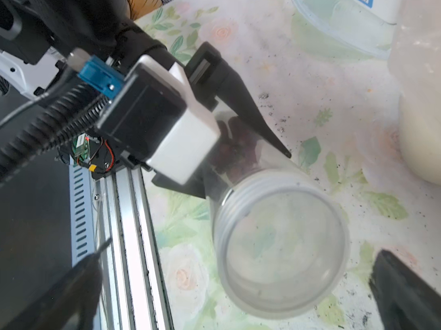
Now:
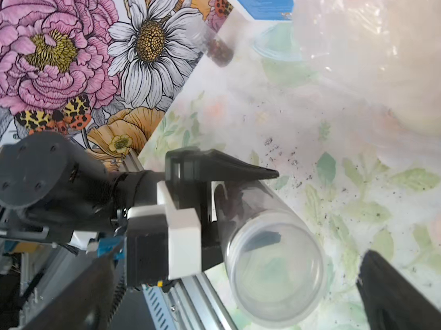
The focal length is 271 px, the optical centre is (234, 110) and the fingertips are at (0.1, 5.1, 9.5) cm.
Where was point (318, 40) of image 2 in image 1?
out of view
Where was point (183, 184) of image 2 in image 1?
[201, 84]
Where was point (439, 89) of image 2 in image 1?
out of view
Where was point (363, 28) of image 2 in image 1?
out of view
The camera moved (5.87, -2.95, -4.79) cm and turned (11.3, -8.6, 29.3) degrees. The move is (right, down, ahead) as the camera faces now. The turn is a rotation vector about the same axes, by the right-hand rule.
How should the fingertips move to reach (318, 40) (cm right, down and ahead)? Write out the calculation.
In image 1: out of view, so can't triangulate
Depth by eye ≈ 21.3 cm
Right of the camera ≈ 6.6 cm
Down from the camera ≈ -5.1 cm
Offset = (right, down, depth) - fingertips = (6.6, -5.1, 21.3) - (0.1, 5.1, 9.5) = (6.5, -10.2, 11.8) cm
Is that point where the fingertips would close? no
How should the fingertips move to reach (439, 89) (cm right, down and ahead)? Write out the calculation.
In image 1: out of view, so can't triangulate
Depth by eye ≈ 19.8 cm
Right of the camera = (x - centre x) * depth / focal length = (439 - 234) * 19.8 / 271 = 15.0 cm
Down from the camera = (y - centre y) * depth / focal length = (89 - 110) * 19.8 / 271 = -1.5 cm
Offset = (right, down, depth) - fingertips = (15.0, -1.5, 19.8) - (0.1, 5.1, 9.5) = (14.9, -6.6, 10.3) cm
Is that point where the fingertips would close? no
